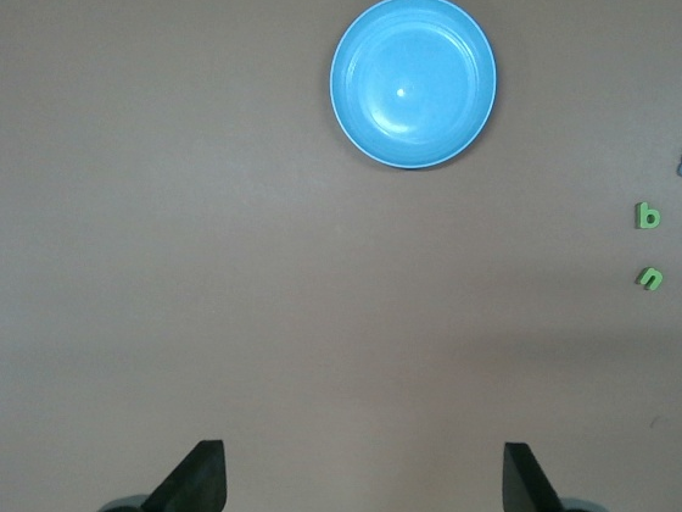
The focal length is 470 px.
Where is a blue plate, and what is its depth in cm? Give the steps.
Position in the image: (412, 72)
Edges: (352, 142), (473, 21)
Apparent span = √((473 − 352)² + (142 − 21)²) = 171 px
Actual span ≈ 19.8 cm
Depth = focal length × actual span ÷ apparent span = 470 × 19.8 ÷ 171 = 54.4 cm
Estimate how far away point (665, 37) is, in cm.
56.3
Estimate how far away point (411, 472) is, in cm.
66.9
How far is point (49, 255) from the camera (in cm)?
64.7
